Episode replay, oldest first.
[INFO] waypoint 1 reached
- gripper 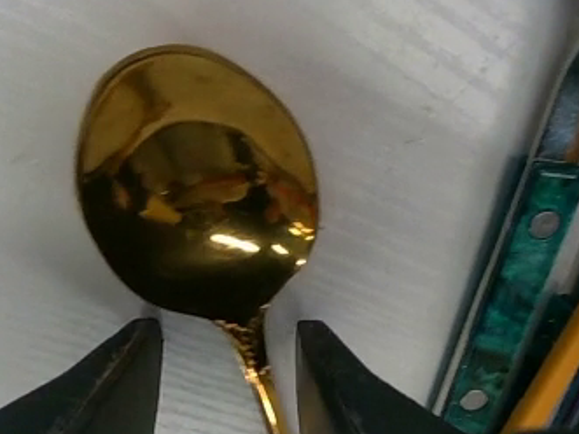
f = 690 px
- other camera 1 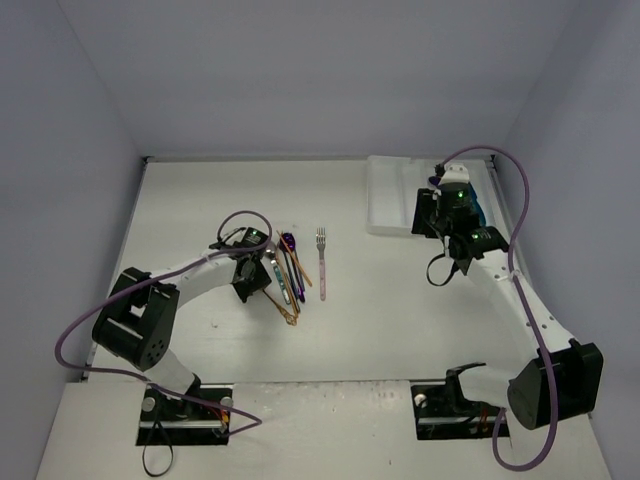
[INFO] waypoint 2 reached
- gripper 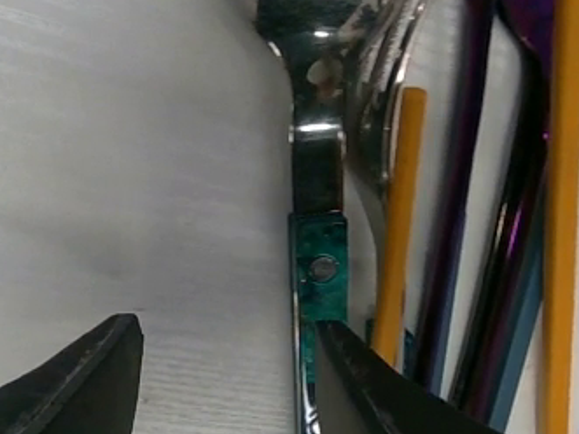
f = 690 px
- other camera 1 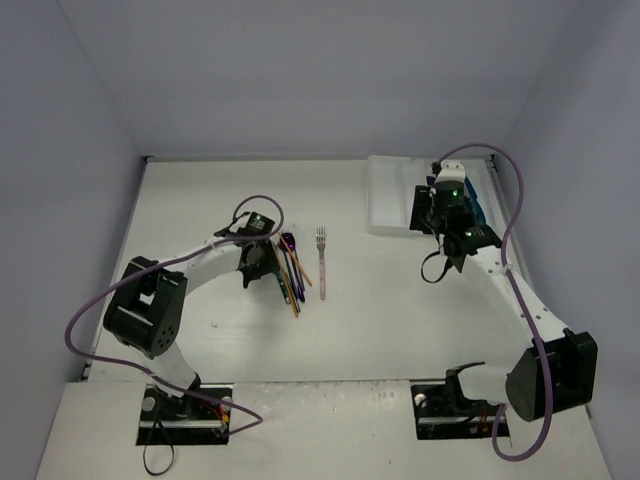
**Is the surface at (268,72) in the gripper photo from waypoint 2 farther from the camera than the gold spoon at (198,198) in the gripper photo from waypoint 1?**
yes

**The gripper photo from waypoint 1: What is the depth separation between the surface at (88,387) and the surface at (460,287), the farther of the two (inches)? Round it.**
2

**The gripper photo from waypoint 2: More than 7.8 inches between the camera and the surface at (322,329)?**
no

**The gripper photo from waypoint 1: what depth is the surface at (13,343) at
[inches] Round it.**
5

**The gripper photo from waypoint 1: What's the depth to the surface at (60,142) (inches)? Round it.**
5

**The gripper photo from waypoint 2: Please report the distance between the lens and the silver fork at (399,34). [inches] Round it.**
5

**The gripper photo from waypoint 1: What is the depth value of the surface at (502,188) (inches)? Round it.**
6

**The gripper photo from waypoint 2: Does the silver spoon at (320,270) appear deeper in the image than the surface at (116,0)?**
yes

